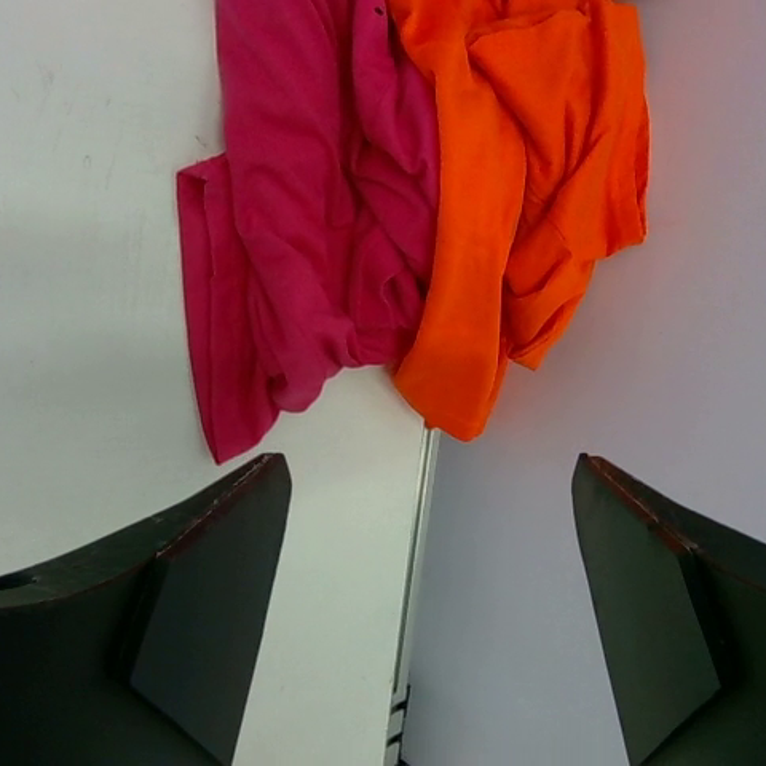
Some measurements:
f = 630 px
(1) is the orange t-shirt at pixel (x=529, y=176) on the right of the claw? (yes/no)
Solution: Yes.
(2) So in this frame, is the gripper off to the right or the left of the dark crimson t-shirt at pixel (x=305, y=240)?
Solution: right
